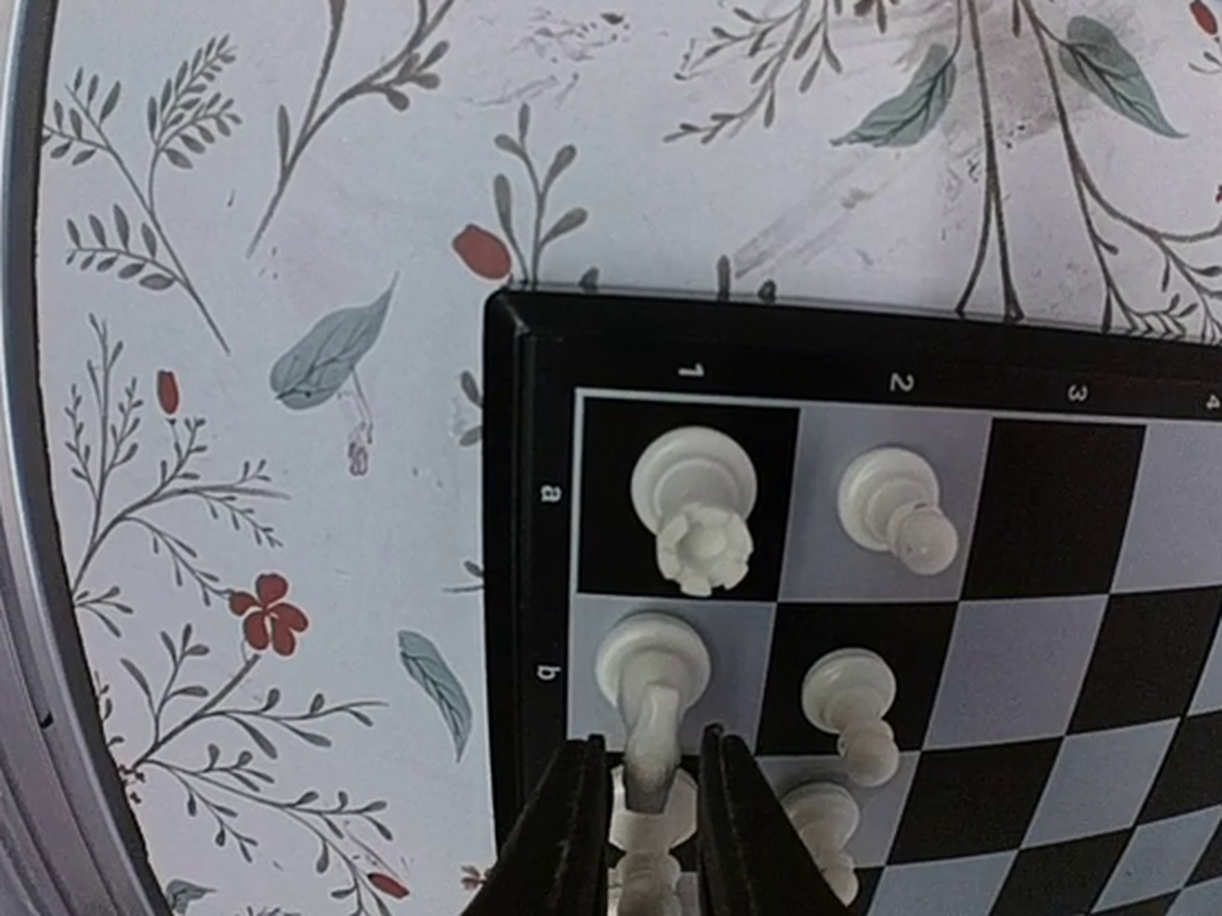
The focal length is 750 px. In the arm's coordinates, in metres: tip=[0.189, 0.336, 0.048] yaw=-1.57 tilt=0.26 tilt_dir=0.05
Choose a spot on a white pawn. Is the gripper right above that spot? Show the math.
White pawn: pixel (848, 685)
Spot straight below the gripper: (650, 724)
Gap right in the image ≈ 0.032 m
Gap up in the image ≈ 0.000 m
Image right, in the arm's axes = (cos(yaw), sin(yaw)) = (cos(-1.57), sin(-1.57)) = (0.001, -1.000)
Image up, in the arm's axes = (-sin(yaw), cos(yaw)) = (1.000, 0.001)
Move = gap right × image right + gap up × image up = 0.032 × (0.001, -1.000) + 0.000 × (1.000, 0.001) = (0.000, -0.032) m
Target = tip + move = (0.189, 0.336) + (0.000, -0.032) = (0.189, 0.304) m
Distance to move = √(0.000² + (-0.032)²) = 0.032 m
Lined up (within 0.02 m)? 0.032 ≥ 0.02, so no
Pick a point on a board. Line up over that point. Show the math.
Board: pixel (1113, 718)
Spot straight below the gripper: (650, 724)
Gap right in the image ≈ 0.093 m
Gap up in the image ≈ -0.022 m
Image right, in the arm's axes = (cos(yaw), sin(yaw)) = (cos(-1.57), sin(-1.57)) = (0.001, -1.000)
Image up, in the arm's axes = (-sin(yaw), cos(yaw)) = (1.000, 0.001)
Move = gap right × image right + gap up × image up = 0.093 × (0.001, -1.000) + (-0.022) × (1.000, 0.001) = (-0.022, -0.093) m
Target = tip + move = (0.189, 0.336) + (-0.022, -0.093) = (0.167, 0.243) m
Distance to move = √((-0.022)² + (-0.093)²) = 0.096 m
Lined up to begin with (within 0.02 m)? 0.096 ≥ 0.02, so no
